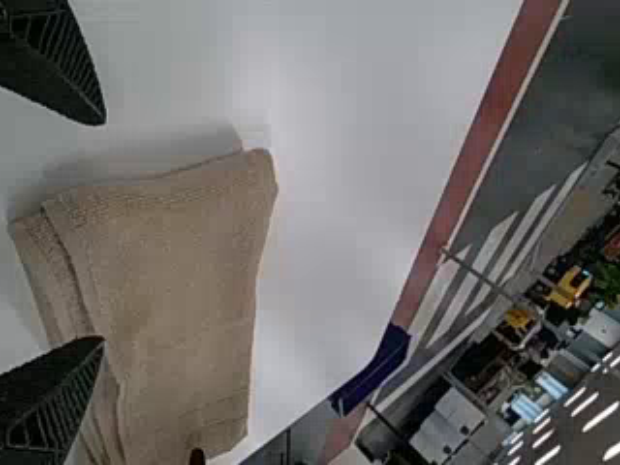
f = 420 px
Prompt: Estimate how far the towel @ (171, 279) lies from the surface at (140, 204) in the physical scene. Give it in metres.
Response: 0.080 m

Prompt: Report the depth value at the towel @ (171, 279). Give it in metres.
Response: 0.325 m

Prompt: the surface at (130, 307) further from lens than the surface at (140, 204)
Write 1 for yes and 0 for no.
Response: 1

Prompt: Need depth of the surface at (345, 192) from the camera. Give it in metres.
Response: 0.459 m

Prompt: What depth does the camera see the surface at (206, 30) at (metres)?
Response: 0.243 m

Prompt: distance from camera to the surface at (330, 382) (metres)?
Response: 0.836 m

Prompt: What is the depth value of the surface at (33, 289) (metres)?
Response: 0.254 m

Prompt: How far is the surface at (190, 123) from where the picture was taken (metres)?
Response: 0.273 m

